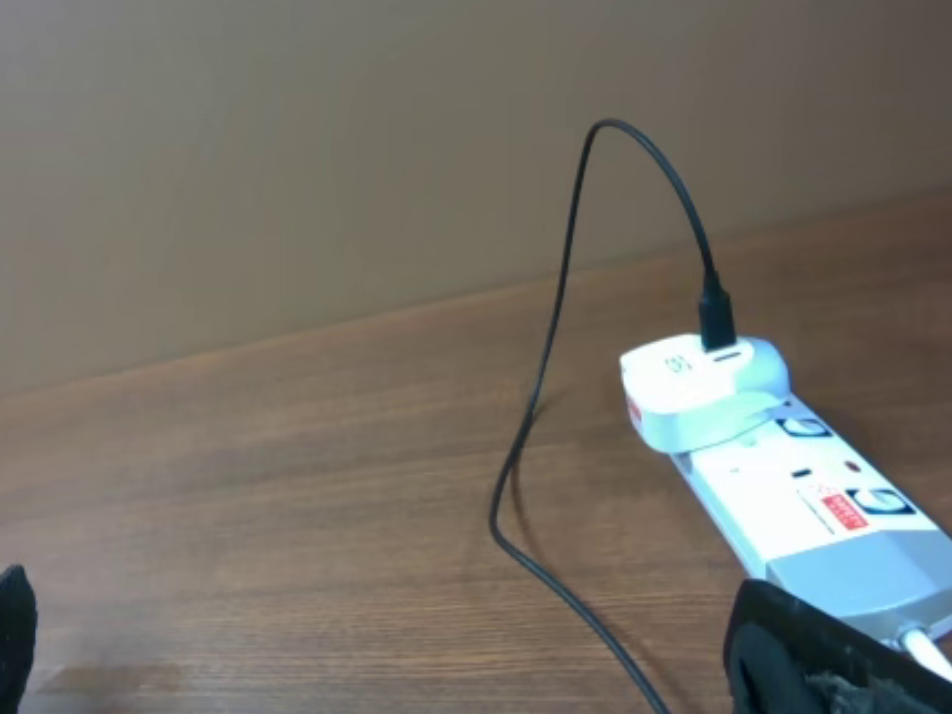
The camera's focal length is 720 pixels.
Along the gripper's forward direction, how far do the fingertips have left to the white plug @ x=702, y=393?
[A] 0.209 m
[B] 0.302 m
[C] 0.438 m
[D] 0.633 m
[A]
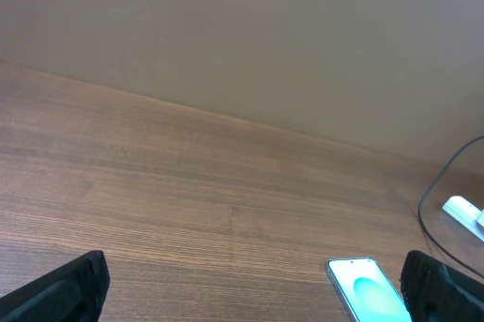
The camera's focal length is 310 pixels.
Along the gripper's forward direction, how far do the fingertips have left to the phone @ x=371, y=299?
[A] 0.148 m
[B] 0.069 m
[A]
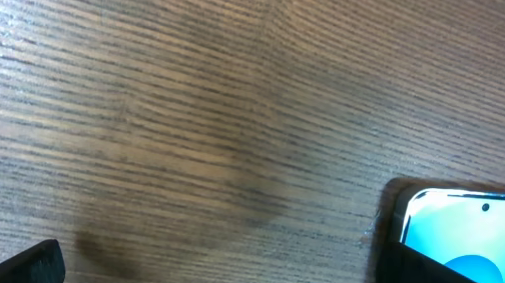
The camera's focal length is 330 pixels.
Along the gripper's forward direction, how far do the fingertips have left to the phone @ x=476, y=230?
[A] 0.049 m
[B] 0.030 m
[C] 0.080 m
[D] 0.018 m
[B]
